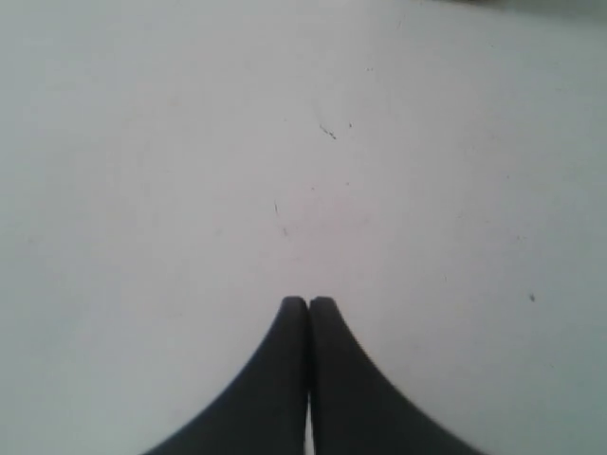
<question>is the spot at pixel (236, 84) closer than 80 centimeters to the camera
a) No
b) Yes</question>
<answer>b</answer>
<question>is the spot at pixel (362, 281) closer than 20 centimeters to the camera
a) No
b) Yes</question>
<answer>a</answer>
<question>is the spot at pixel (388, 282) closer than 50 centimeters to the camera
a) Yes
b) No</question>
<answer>a</answer>
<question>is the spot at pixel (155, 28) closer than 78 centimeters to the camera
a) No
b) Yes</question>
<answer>b</answer>
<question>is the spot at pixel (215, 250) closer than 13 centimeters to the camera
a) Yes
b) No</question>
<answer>b</answer>
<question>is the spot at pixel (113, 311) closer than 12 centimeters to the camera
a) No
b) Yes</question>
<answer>a</answer>
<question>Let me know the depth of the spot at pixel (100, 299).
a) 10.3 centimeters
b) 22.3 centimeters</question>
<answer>b</answer>
